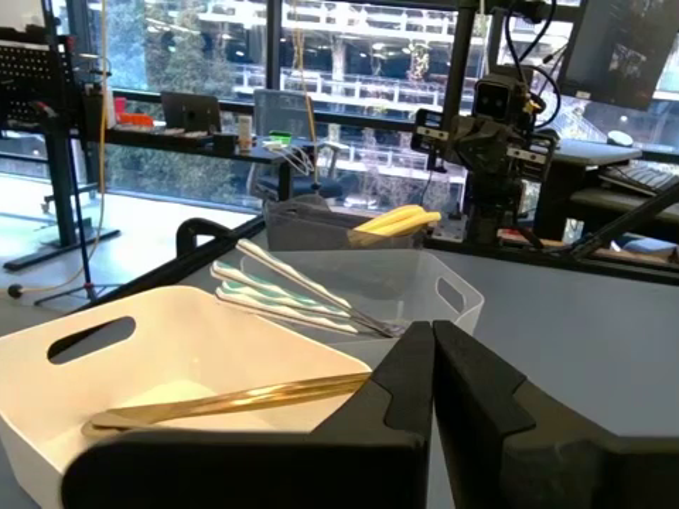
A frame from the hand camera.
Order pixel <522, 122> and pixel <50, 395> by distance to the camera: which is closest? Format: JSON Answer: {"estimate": "pixel <50, 395>"}
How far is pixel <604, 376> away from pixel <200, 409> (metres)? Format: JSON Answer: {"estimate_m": 0.366}
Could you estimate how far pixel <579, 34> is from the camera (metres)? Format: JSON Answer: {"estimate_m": 1.075}
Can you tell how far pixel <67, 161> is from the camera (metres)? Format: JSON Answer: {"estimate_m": 2.585}
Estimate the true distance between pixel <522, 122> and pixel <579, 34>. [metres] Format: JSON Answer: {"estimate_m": 0.720}
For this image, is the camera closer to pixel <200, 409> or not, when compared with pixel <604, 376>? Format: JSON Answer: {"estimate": true}
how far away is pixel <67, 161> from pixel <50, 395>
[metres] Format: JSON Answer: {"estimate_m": 2.698}
